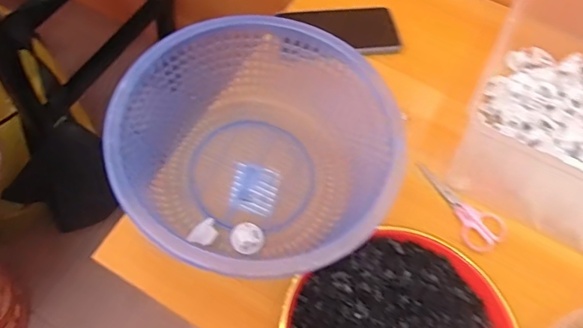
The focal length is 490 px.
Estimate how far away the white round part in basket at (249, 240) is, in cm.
51.5
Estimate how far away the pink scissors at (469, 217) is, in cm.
55.1
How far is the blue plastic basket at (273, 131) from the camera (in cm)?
50.7
